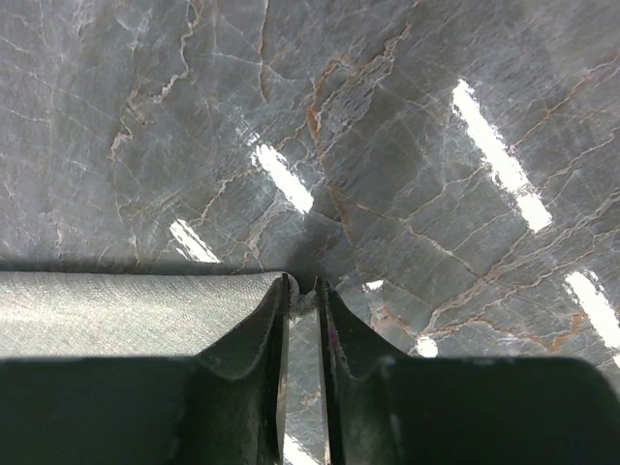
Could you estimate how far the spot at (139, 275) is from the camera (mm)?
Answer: About 171 millimetres
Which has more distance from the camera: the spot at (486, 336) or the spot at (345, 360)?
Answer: The spot at (486, 336)
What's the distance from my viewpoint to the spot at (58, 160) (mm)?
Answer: About 152 millimetres
